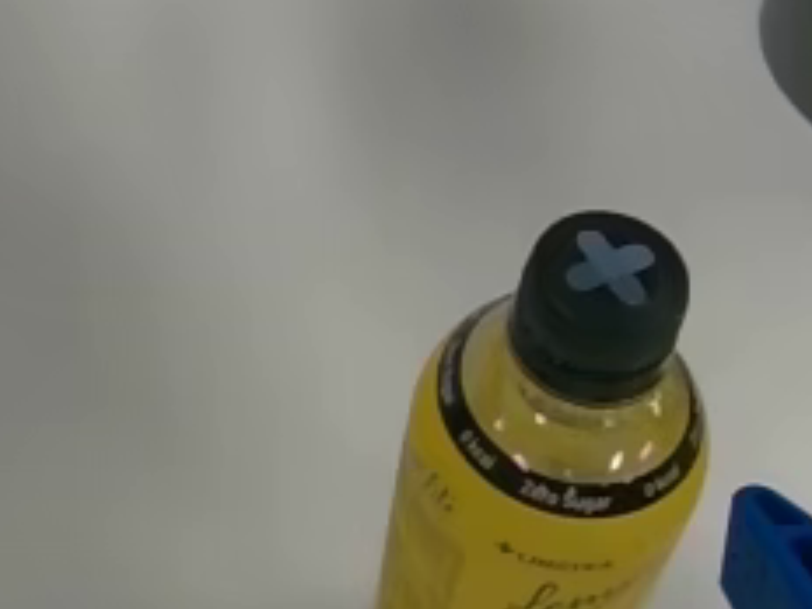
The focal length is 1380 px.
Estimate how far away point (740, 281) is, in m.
0.509
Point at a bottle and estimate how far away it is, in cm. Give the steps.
Position in the image: (547, 463)
Opposite edges: (407, 435), (664, 564)
Apparent size = sqrt((664 - 407)^2 + (564 - 435)^2) = 288 px
Actual size: about 5.9 cm
Distance = focal length * actual size / apparent size = 1380 * 5.9 / 288 = 28.3 cm
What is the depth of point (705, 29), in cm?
60.0
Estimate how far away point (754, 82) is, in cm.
57.8
